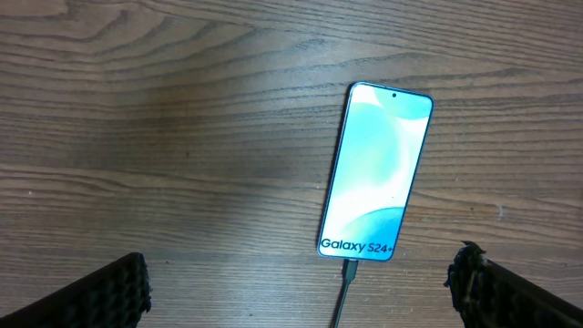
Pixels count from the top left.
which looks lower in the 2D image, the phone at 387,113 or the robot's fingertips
the robot's fingertips
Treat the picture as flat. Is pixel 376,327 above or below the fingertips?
below
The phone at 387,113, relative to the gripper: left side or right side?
right
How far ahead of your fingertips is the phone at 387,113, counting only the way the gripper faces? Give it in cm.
17.0 centimetres
